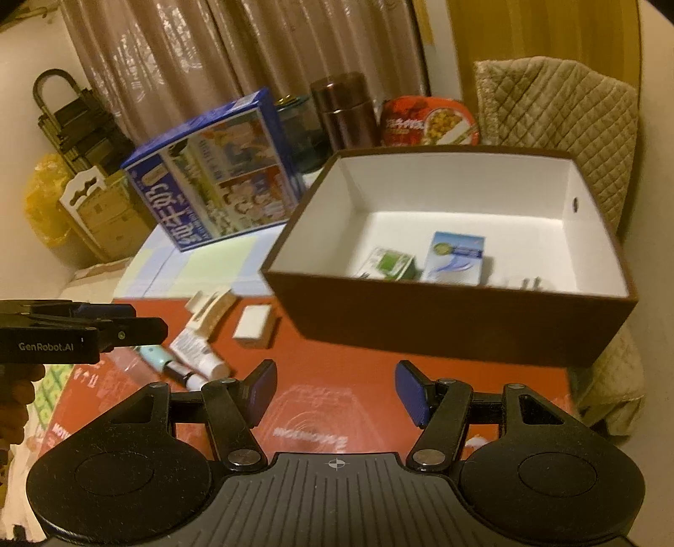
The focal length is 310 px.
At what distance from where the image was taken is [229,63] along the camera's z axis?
1.172m

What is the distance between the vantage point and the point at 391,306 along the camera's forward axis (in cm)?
26.7

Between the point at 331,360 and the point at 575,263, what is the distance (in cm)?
33.4

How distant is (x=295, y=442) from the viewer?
29.3 cm

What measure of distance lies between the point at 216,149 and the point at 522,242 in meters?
0.468

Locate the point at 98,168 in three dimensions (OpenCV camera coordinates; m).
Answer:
(-1.298, -0.674, 1.276)

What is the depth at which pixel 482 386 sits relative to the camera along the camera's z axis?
0.280m

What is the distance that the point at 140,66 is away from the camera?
1174 millimetres

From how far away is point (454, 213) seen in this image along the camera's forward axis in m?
0.447

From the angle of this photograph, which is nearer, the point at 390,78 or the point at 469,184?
the point at 469,184

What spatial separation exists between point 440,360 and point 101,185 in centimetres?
179.9

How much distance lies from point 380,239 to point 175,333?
34.6 cm

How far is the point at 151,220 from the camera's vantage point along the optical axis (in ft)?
3.953

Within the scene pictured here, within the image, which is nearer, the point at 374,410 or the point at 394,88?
the point at 374,410

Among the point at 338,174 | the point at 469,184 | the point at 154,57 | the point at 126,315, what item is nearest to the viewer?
the point at 126,315

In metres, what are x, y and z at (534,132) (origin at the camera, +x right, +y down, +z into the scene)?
(0.411, -0.328, 0.498)

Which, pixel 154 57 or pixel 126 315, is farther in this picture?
pixel 154 57

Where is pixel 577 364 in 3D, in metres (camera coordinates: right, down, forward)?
(0.247, 0.075, 0.246)

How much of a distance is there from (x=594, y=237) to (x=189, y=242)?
65.3cm

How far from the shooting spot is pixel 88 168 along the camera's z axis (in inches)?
52.41

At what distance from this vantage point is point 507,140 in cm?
53.8

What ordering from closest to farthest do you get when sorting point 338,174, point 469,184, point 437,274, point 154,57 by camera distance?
point 437,274, point 469,184, point 338,174, point 154,57

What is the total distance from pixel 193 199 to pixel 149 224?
0.901 meters
